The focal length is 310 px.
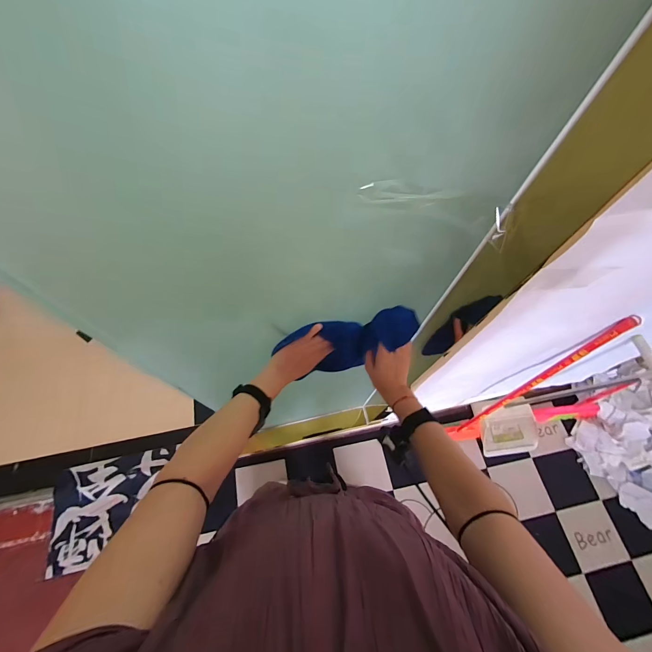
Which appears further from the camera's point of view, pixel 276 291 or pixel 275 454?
pixel 275 454

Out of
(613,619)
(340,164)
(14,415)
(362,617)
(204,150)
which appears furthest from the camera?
(14,415)

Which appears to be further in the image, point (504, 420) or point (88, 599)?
point (504, 420)

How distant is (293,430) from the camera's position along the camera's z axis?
138.7 centimetres

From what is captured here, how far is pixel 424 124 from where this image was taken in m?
0.440

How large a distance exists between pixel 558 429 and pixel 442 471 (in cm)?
141.2

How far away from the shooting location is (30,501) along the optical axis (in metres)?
1.311

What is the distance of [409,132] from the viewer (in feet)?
1.476

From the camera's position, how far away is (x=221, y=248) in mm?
468

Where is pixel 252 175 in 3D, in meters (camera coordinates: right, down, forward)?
(-0.111, -0.228, 0.464)

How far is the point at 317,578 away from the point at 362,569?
0.038 m

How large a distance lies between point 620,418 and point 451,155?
167.8 centimetres

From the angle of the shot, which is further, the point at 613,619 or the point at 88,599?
the point at 613,619

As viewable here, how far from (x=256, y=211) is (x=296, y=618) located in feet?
1.554

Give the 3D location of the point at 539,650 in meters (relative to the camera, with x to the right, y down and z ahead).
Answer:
(0.141, 0.216, 0.206)

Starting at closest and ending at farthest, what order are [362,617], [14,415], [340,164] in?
[362,617]
[340,164]
[14,415]

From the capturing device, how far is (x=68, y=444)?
139.7cm

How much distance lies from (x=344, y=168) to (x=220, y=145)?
0.606 ft

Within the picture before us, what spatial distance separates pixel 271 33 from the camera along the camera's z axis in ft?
1.314

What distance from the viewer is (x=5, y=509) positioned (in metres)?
1.279

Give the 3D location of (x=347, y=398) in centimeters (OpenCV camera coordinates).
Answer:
(9.4, 33.0, 139.9)

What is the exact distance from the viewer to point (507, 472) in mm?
1396

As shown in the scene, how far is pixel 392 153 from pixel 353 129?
68 mm
